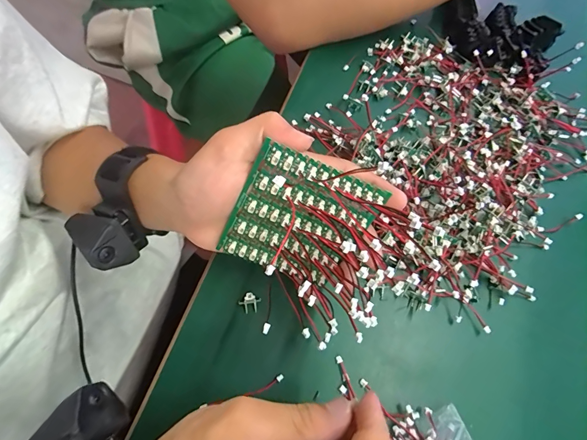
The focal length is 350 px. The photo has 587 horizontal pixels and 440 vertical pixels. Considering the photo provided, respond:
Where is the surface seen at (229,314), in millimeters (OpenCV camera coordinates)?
(-49, 72, 266)

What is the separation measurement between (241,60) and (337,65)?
0.805 feet

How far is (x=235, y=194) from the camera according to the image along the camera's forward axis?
0.696 feet

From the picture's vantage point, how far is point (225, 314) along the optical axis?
26.6cm

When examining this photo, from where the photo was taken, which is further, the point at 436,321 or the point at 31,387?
the point at 31,387

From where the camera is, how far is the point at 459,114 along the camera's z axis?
344mm

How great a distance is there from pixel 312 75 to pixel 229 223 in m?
0.220

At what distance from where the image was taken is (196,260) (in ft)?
1.552

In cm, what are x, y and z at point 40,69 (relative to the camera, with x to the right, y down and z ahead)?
(-18.6, -11.0, 25.6)

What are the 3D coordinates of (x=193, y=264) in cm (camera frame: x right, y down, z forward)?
(-13.4, 5.9, 46.7)

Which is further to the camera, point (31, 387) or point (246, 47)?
point (246, 47)

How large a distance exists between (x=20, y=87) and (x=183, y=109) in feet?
1.120

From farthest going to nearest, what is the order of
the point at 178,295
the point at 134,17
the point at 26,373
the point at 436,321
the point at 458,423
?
the point at 134,17, the point at 178,295, the point at 26,373, the point at 436,321, the point at 458,423

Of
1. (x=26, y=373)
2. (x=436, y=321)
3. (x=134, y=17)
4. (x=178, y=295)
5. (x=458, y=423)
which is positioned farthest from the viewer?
(x=134, y=17)

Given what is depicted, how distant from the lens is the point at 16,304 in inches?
11.72

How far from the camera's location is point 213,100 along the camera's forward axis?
569mm

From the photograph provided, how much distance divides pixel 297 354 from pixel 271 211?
0.366 feet

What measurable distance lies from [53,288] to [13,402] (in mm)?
100

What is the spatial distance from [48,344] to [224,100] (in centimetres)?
41.5

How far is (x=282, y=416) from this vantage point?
16.5cm

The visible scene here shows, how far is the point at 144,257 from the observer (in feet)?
1.285

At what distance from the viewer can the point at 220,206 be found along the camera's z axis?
0.213 meters

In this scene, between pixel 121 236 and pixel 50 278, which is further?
pixel 50 278
